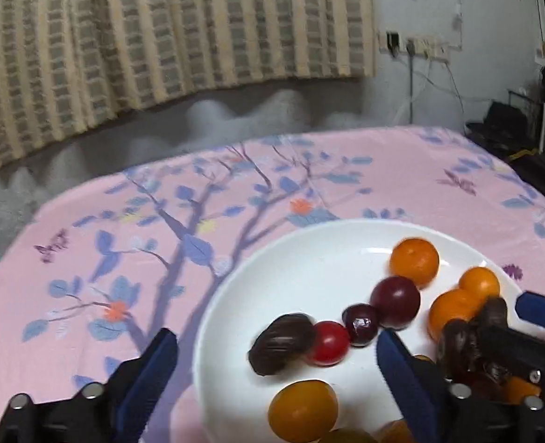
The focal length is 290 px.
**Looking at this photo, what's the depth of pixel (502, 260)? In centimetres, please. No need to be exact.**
Estimated at 23 centimetres.

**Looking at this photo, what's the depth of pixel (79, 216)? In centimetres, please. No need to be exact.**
Estimated at 38 centimetres.

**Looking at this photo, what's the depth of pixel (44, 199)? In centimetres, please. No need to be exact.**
Estimated at 87 centimetres.

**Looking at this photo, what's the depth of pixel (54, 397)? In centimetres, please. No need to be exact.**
Estimated at 15 centimetres.

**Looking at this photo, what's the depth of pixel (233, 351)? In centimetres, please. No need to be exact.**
Estimated at 18 centimetres.

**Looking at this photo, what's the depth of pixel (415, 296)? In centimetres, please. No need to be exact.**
Estimated at 18 centimetres.

